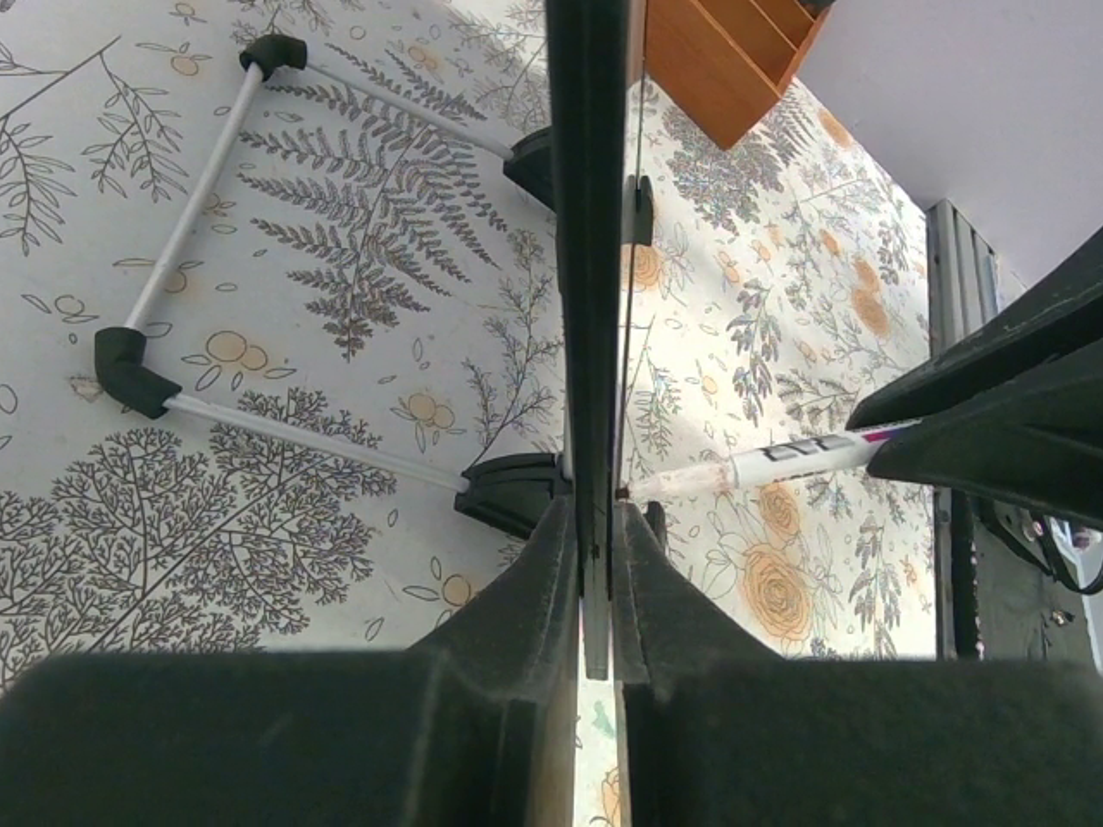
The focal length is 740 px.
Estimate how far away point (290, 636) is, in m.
0.185
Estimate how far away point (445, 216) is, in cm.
28.8
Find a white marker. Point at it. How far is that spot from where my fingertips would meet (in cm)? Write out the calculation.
Where the fingertips would meet: at (599, 515), depth ≈ 14.9 cm
White marker: at (833, 452), depth ≈ 20.1 cm
Ahead = object depth − fingertip depth = 20.1 − 14.9 = 5.2 cm
Right of the fingertips ≈ 6.3 cm
Down from the fingertips ≈ -1.0 cm
Total distance = √(ahead² + right² + down²) = √(5.2² + 6.3² + (-1.0)²) = 8.2 cm
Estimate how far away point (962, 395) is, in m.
0.205
